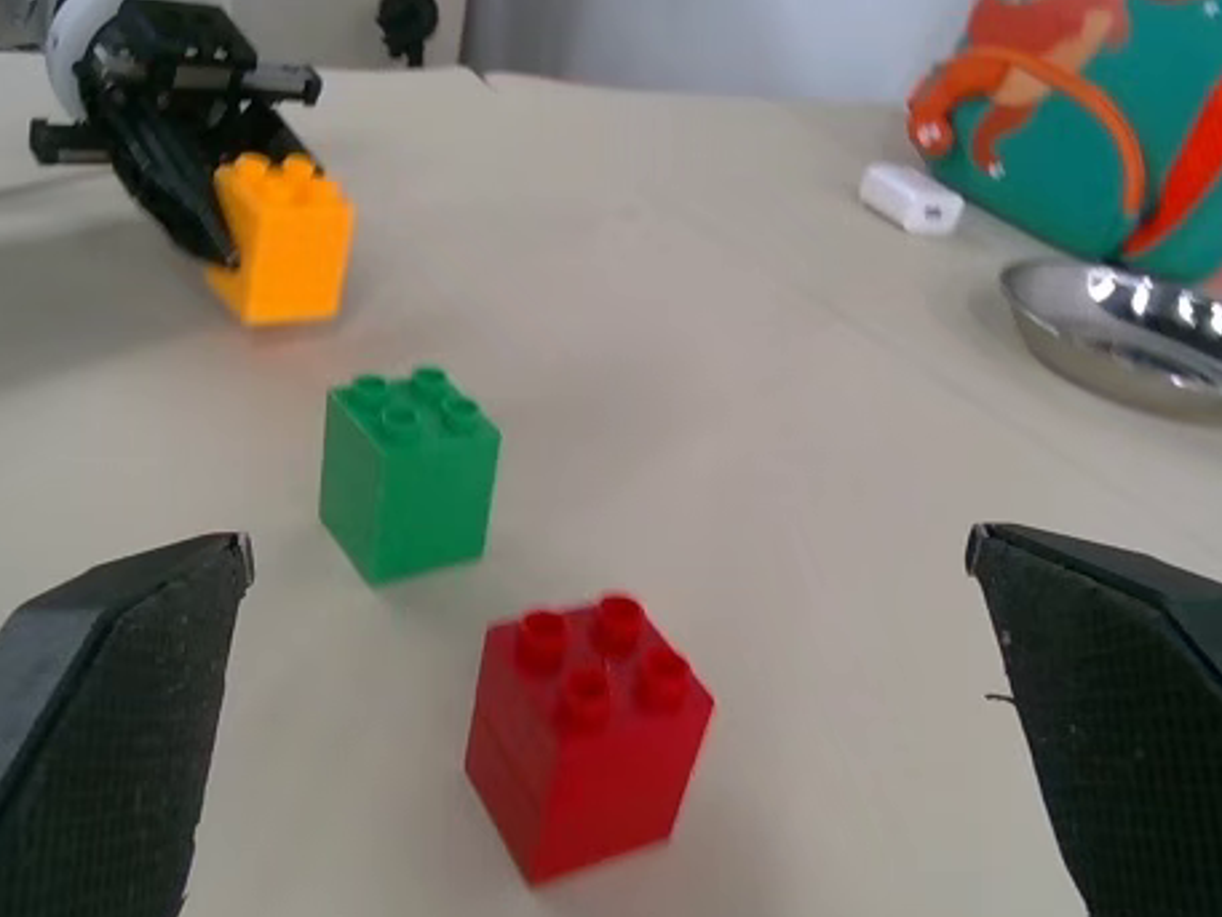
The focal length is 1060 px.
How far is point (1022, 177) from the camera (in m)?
0.645
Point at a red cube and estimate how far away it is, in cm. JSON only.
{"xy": [592, 709], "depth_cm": 18.0}
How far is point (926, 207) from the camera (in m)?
0.603
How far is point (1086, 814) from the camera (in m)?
0.083
